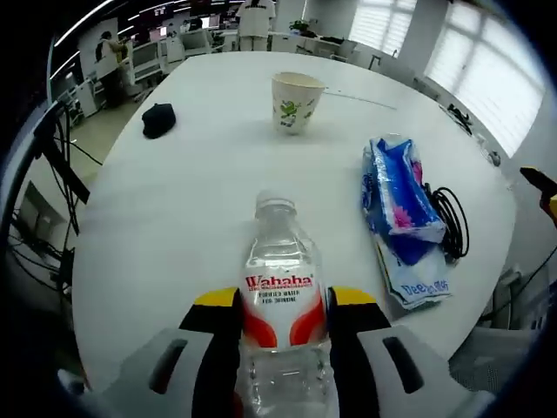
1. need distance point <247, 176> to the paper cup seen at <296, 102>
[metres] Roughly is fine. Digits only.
0.11
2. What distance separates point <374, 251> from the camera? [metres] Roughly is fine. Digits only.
0.17
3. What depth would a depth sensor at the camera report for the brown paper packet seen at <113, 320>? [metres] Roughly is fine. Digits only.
no brown paper packet visible
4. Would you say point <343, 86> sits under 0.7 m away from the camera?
yes
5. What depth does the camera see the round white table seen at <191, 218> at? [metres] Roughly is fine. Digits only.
0.17
